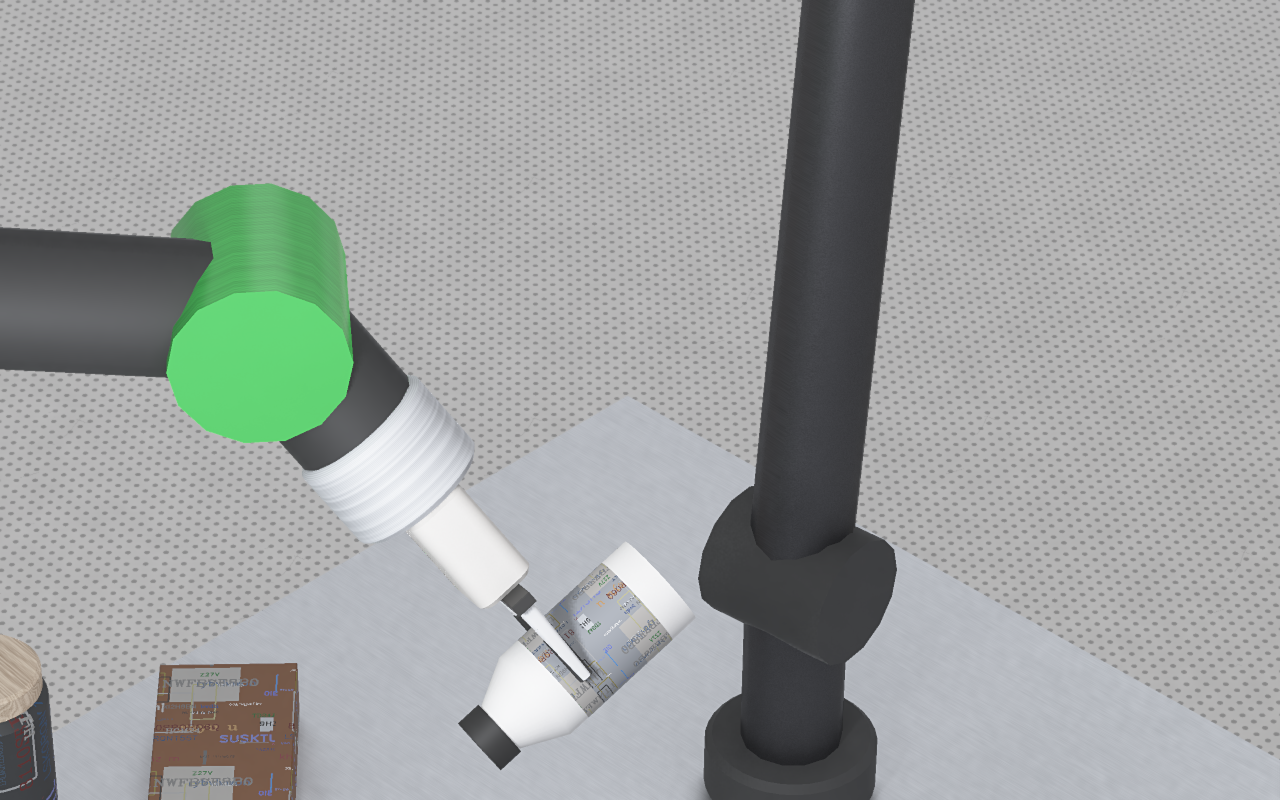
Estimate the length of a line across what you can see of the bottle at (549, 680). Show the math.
Actual size ≈ 11.6 cm
Endpoints: (479, 746), (662, 577)
Size in pixels = √((662 - 479)² + (746 - 577)²) = 249 px
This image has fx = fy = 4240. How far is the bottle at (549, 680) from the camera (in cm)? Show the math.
Distance from the camera = focal length · actual size / size in pixels = 4240 · 11.6 / 249 = 197.5 cm
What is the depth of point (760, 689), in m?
2.272
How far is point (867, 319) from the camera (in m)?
2.152
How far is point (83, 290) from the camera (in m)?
1.877
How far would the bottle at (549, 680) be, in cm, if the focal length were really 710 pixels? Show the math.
Distance from the camera = focal length · actual size / size in pixels = 710 · 11.6 / 249 = 33.1 cm
